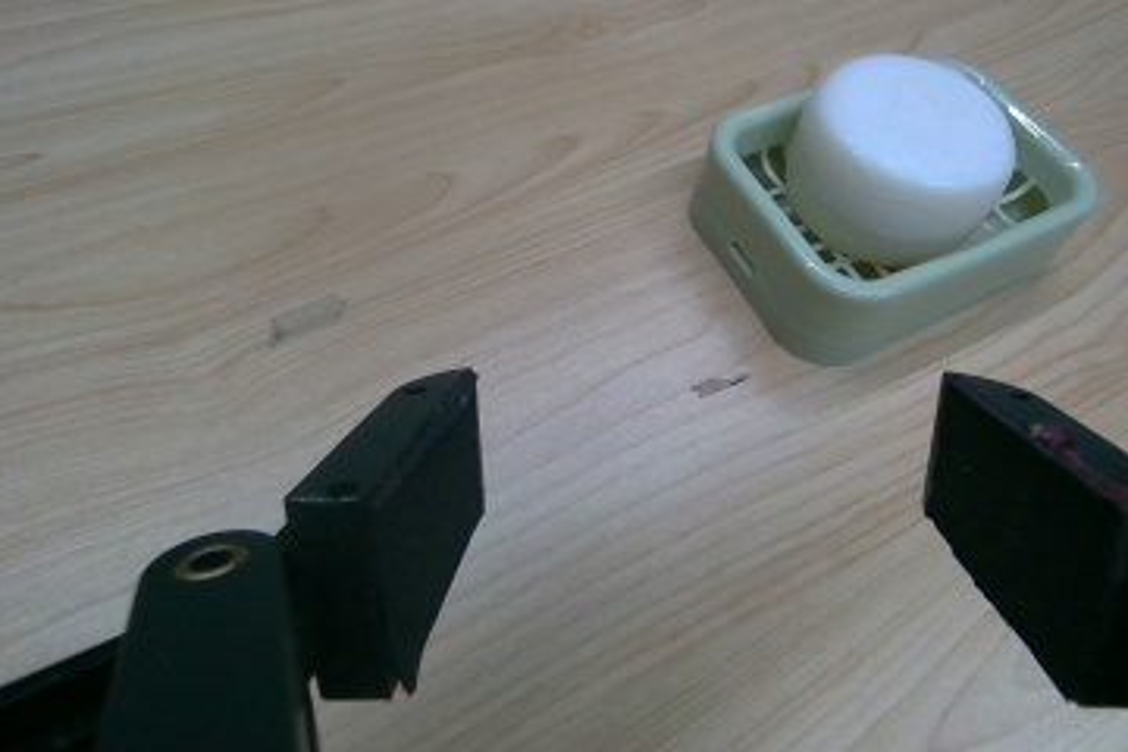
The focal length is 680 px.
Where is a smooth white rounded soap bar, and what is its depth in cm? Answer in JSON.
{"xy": [900, 148], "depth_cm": 19.4}
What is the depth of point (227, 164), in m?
0.228
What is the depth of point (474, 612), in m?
0.168
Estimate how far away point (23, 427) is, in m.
0.176
